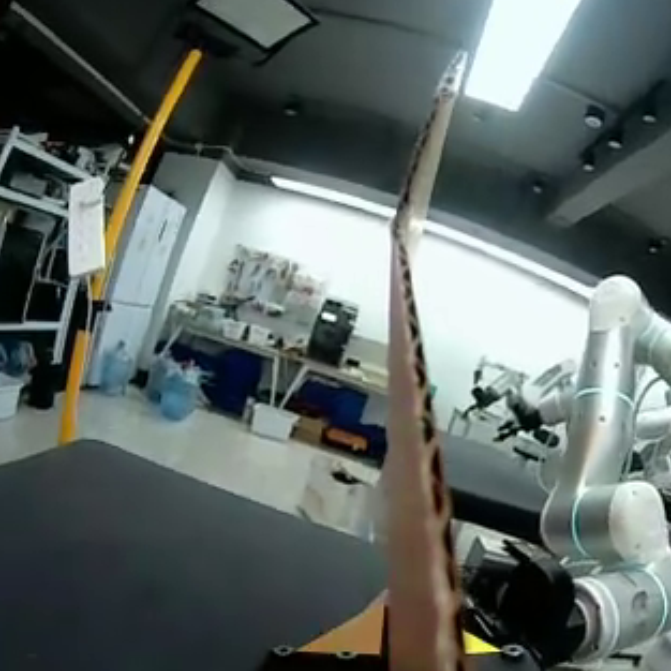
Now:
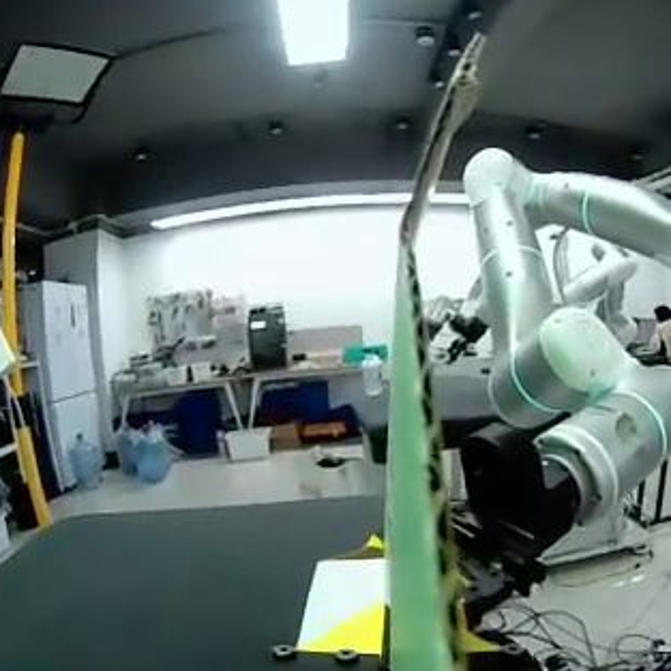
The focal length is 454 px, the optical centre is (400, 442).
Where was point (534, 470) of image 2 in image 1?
[564, 609]
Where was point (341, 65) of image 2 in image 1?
[507, 112]
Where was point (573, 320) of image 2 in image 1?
[644, 497]
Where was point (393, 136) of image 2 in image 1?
[526, 195]
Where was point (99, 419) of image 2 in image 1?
[145, 335]
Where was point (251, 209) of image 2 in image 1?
[369, 206]
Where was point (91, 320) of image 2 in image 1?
[177, 241]
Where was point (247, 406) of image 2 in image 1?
[286, 386]
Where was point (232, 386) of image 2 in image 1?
[280, 362]
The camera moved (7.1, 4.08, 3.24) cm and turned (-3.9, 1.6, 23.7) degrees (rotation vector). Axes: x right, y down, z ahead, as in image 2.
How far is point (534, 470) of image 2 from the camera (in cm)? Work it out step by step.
Match in image 1: (564, 609)
Lens distortion: too large to triangulate
Estimated depth: about 36.1 cm
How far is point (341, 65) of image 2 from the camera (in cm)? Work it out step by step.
Match in image 1: (507, 112)
Lens distortion: too large to triangulate
Estimated depth: about 271.2 cm
